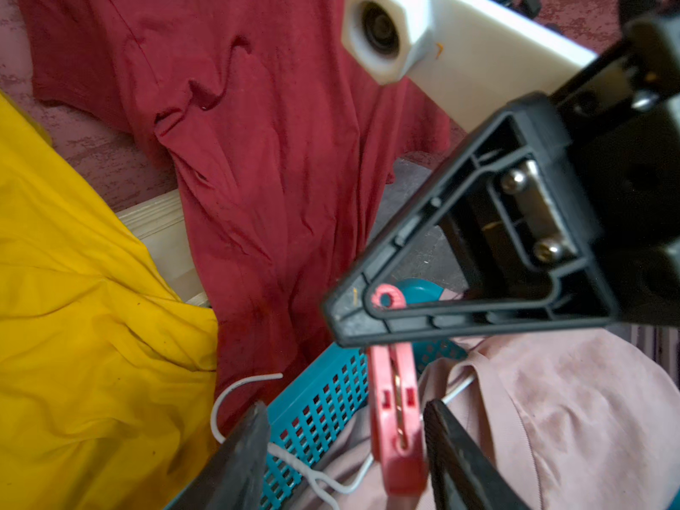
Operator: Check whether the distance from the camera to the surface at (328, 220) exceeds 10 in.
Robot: Yes.
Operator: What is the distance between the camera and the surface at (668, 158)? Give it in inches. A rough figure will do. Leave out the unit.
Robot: 2
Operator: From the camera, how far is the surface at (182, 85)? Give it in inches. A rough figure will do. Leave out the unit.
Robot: 12
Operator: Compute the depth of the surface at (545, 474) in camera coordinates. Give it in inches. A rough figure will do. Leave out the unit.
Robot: 7
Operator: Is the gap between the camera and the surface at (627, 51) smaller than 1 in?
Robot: No.
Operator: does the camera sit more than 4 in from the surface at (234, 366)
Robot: Yes.
